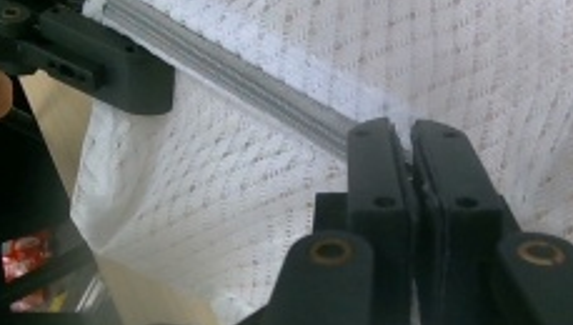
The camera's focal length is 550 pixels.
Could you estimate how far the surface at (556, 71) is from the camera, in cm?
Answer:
12.0
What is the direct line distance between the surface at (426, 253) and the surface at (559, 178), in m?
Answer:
0.056
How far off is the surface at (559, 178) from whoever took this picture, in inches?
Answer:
4.6
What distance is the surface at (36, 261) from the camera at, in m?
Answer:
1.697
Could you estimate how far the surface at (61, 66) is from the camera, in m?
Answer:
0.163
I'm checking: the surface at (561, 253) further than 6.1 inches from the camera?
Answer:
no
